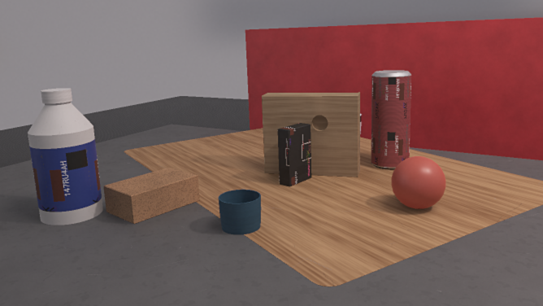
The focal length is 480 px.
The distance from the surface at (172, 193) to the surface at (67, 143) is 0.123 meters.
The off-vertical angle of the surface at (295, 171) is 0 degrees.
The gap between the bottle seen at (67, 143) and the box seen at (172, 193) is 0.006 meters.
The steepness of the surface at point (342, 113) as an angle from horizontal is 90 degrees.
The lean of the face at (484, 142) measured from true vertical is 0 degrees.
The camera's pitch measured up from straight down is 76 degrees.
